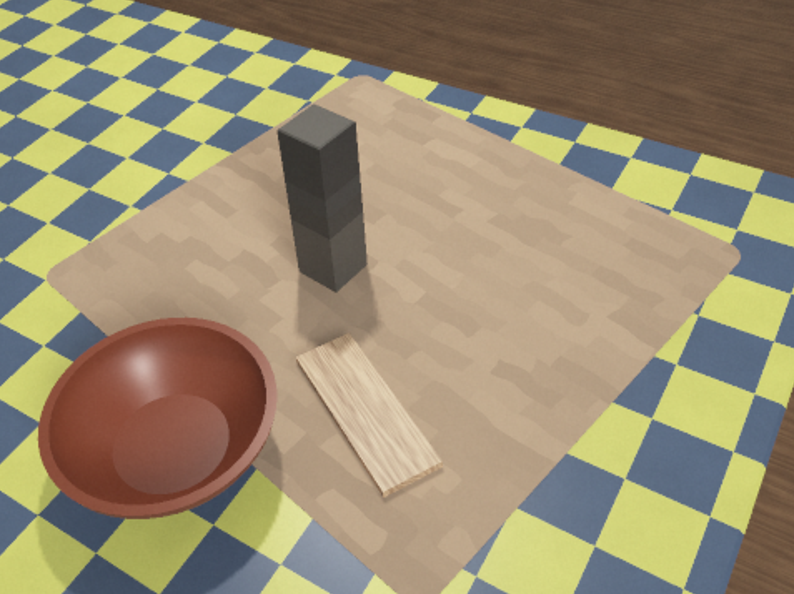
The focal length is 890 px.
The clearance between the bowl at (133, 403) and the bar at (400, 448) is 2.9 cm.
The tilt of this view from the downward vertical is 43 deg.
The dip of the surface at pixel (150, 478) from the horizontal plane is 0 deg.
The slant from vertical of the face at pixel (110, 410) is 47 deg.
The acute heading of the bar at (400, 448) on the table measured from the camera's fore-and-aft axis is 28 deg.
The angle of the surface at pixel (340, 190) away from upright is 0 deg.
